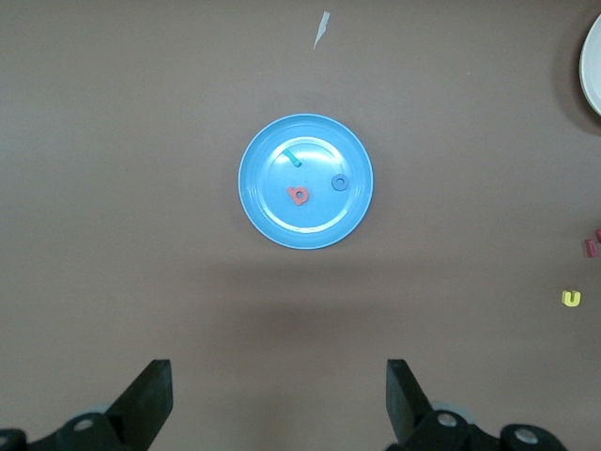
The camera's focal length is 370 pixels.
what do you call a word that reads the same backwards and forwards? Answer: a palindrome
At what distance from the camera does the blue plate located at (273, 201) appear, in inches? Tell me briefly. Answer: 21.8 inches or so.
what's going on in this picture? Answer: a robot gripper's two black jaws are over a brownish-grey surface with a blue plate holding a few small plastic pieces, and some other bits are scattered around.
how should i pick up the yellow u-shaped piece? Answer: pinch it gently by its sides
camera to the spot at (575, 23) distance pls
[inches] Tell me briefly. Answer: About 20.4 inches.
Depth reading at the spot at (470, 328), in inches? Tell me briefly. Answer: 22.7 inches from the camera.
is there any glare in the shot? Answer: yes, there's a bright reflection on the shiny blue dish.
